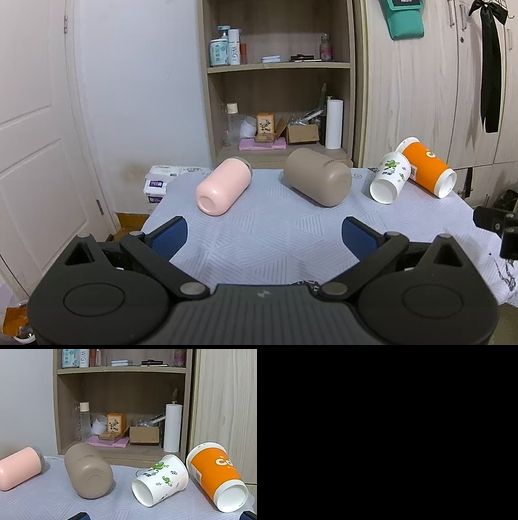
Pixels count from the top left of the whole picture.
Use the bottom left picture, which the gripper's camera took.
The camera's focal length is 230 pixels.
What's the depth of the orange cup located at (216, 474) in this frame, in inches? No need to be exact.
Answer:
15in.
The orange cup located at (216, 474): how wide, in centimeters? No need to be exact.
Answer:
7cm.
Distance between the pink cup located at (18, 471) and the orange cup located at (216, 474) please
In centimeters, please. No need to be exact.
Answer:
38cm.
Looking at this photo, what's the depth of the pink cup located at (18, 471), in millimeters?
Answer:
391mm.
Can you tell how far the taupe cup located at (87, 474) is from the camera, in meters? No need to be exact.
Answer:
0.36m.
